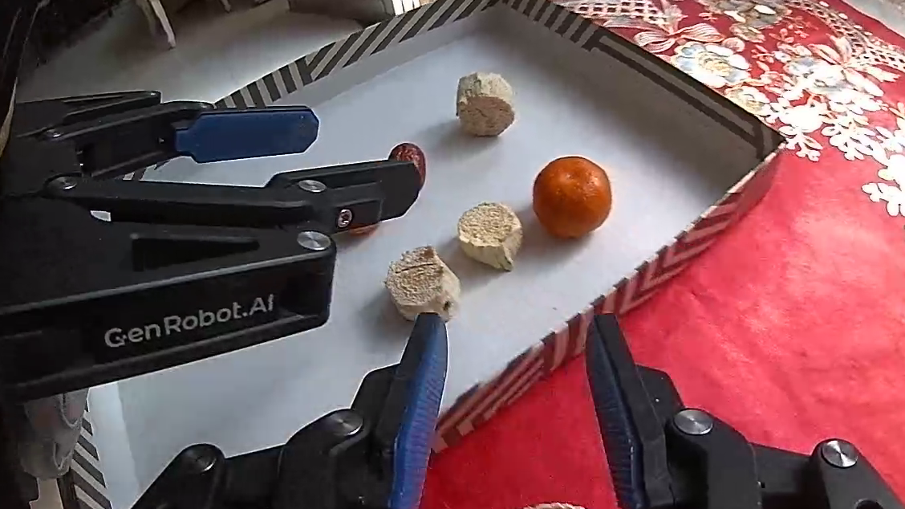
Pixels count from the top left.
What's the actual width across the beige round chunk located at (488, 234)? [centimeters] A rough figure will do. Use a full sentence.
The beige round chunk located at (488, 234) has a width of 3 centimeters.
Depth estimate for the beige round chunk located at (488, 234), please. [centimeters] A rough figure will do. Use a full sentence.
The camera is separated from the beige round chunk located at (488, 234) by 20 centimeters.
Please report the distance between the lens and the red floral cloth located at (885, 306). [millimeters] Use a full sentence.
From where the picture was taken, the red floral cloth located at (885, 306) is about 174 millimeters away.
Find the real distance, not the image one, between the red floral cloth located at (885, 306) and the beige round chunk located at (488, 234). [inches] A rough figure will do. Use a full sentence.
The vector from the red floral cloth located at (885, 306) to the beige round chunk located at (488, 234) has a length of 7 inches.
